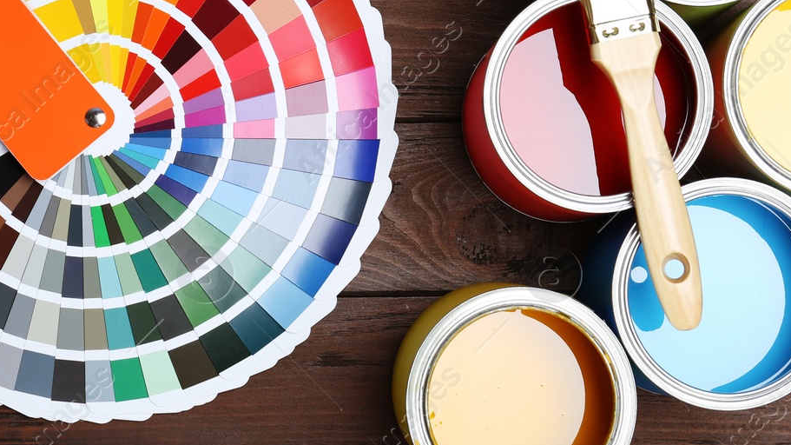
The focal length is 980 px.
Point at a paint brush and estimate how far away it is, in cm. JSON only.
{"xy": [629, 66], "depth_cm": 38.7}
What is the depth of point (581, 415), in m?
0.416
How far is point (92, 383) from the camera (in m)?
0.446
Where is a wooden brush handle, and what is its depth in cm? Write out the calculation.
Pixel: (654, 177)
Edges: (622, 38), (687, 328)
Size in pixels = √((687 - 622)² + (328 - 38)²) = 297 px
True size ≈ 11.6 cm
Depth = focal length × true size / size in pixels = 980 × 11.6 / 297 = 38.3 cm
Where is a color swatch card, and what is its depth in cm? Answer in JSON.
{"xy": [174, 151], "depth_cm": 45.8}
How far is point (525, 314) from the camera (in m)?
0.416
